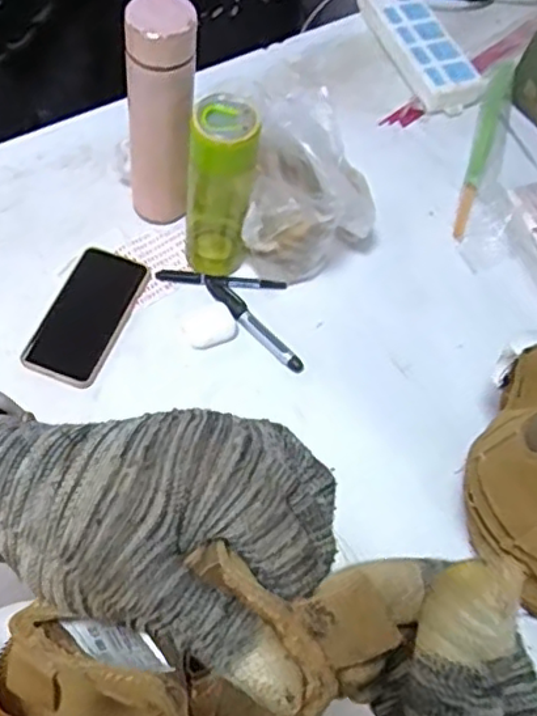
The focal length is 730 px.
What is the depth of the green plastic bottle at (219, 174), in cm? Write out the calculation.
Opposite edges: (229, 95), (209, 275)
Physical size ≈ 18.3 cm
Apparent size = √((229 - 209)² + (275 - 95)²) = 181 px
Depth = focal length × physical size / apparent size = 730 × 18.3 / 181 = 73.8 cm
